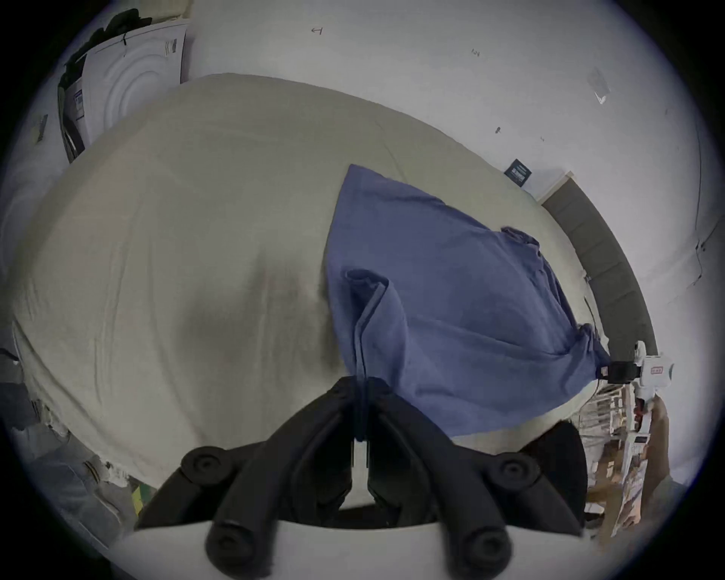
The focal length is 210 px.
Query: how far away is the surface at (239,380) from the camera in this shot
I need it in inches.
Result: 5.7 in
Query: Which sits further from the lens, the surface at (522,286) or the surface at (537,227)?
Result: the surface at (537,227)
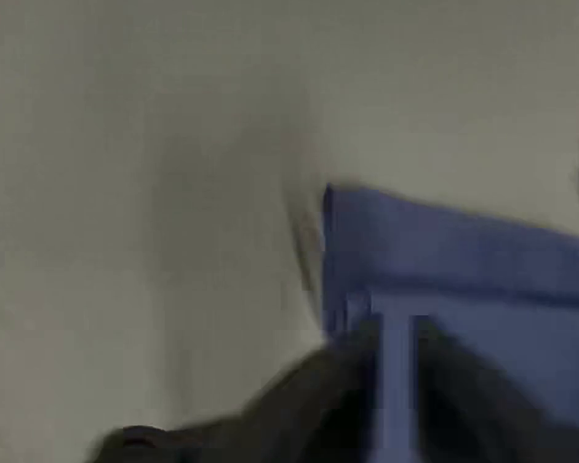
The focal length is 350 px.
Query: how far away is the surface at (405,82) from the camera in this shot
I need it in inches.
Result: 9.6 in
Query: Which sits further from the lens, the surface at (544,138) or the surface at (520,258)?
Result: the surface at (544,138)
